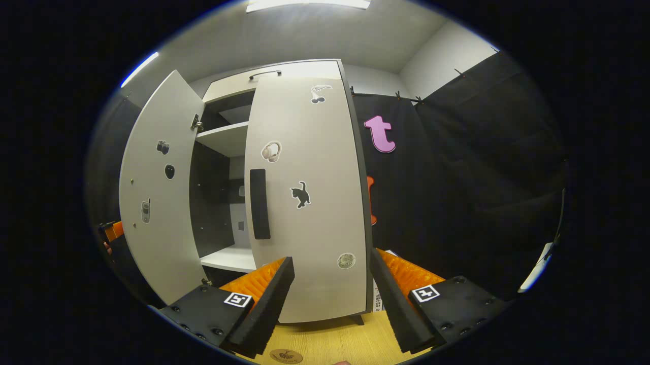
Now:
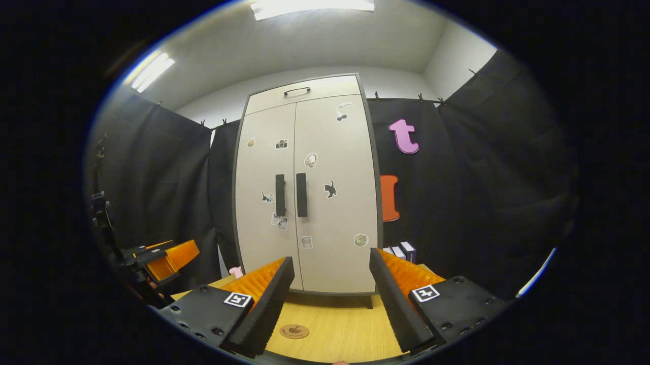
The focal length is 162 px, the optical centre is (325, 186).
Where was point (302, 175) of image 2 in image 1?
[260, 172]
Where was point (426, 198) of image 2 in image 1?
[405, 201]
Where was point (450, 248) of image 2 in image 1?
[432, 251]
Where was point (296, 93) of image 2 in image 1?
[264, 76]
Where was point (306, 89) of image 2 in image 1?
[277, 72]
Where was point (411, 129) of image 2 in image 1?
[388, 126]
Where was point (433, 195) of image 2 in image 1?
[412, 197]
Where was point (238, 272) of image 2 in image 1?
hidden
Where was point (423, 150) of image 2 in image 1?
[400, 149]
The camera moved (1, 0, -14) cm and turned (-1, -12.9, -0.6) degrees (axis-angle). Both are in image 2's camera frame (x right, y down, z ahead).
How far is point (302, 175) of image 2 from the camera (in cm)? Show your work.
Match in image 1: (260, 172)
Lens distortion: small
With the camera's turn undone = (260, 172) rotated by (1, 12.9, 0.6) degrees = (300, 170)
Shift in y = 170 - 175 = -5 px, too small to triangulate
Estimated depth: about 46.4 cm
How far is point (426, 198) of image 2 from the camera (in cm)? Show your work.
Match in image 1: (405, 201)
Lens distortion: too large to triangulate
Estimated depth: about 89.4 cm
